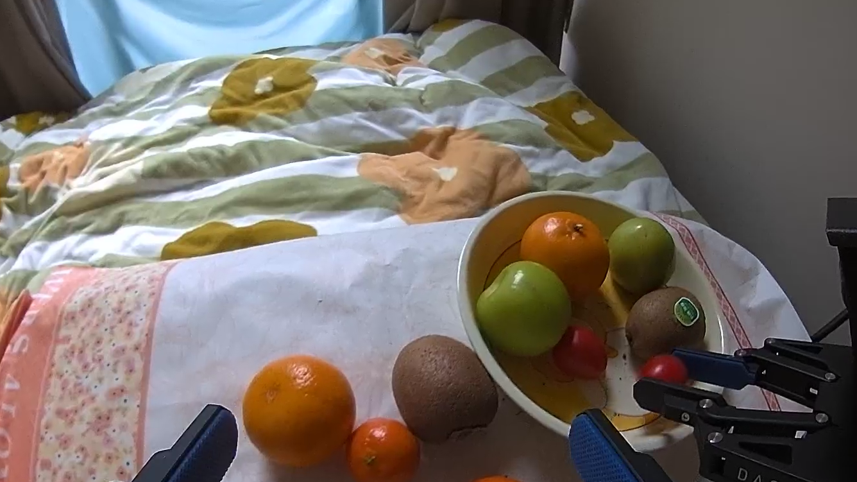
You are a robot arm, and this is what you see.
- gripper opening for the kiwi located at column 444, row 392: 47 mm
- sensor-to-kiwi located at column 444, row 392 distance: 186 mm
